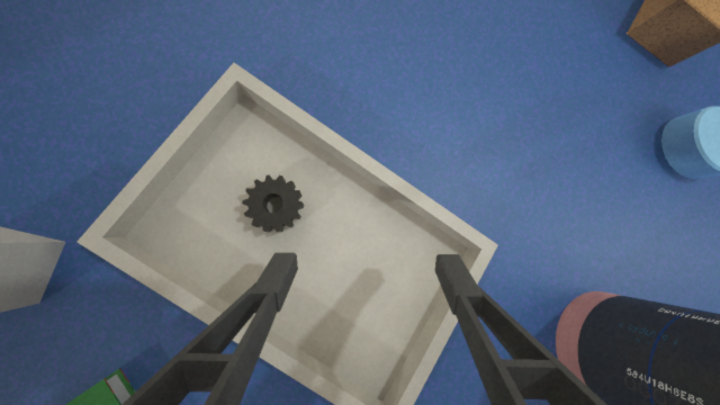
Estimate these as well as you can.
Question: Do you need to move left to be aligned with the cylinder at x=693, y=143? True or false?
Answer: false

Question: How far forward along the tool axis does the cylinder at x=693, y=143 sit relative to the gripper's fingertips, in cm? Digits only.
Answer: 9.0

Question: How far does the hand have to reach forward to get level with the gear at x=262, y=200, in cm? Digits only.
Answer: 2.9

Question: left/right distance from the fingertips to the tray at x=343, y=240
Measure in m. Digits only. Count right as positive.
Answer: -0.013

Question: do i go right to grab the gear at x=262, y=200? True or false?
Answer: false

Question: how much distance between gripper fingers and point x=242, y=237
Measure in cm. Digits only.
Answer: 7.4

